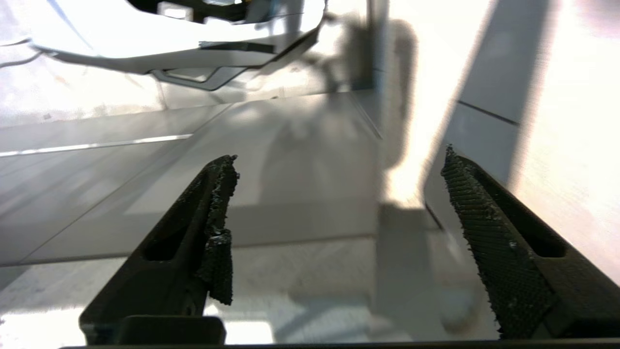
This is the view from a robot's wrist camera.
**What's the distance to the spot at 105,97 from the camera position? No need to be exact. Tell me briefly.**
Looks like 90 cm.

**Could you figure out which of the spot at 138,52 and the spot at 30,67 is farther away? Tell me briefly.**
The spot at 30,67.

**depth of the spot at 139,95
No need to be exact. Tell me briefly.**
Depth: 89 cm.

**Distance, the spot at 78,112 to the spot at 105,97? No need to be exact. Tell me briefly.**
Straight line: 10 cm.

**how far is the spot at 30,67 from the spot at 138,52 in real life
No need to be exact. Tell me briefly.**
~47 cm

